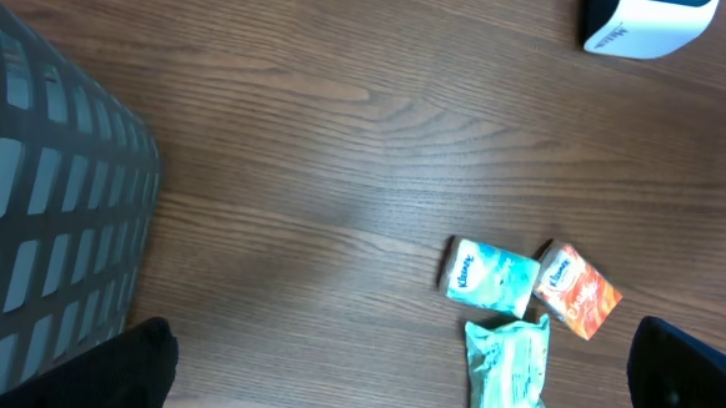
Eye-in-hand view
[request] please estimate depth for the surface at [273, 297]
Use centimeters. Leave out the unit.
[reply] 34.9
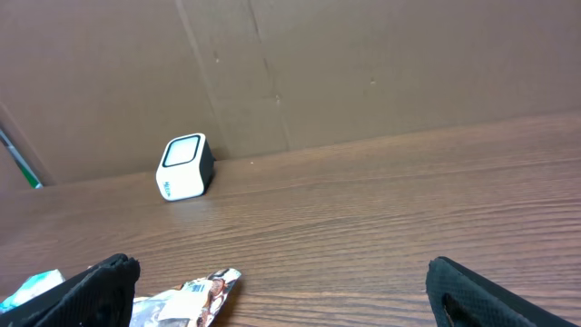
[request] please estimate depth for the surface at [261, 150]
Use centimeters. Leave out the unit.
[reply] 68.0
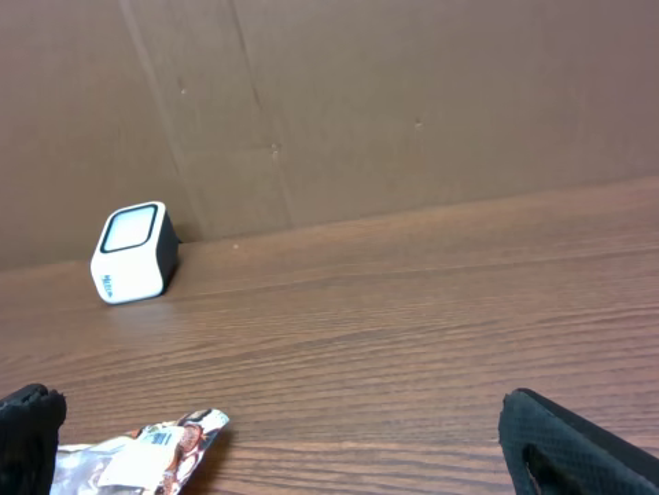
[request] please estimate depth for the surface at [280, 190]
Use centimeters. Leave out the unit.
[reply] 63.8
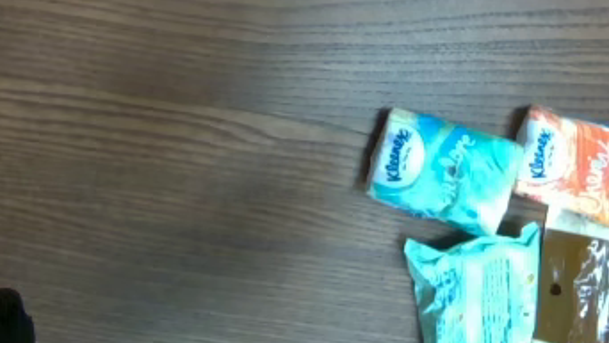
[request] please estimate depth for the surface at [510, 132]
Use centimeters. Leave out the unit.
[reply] 34.3
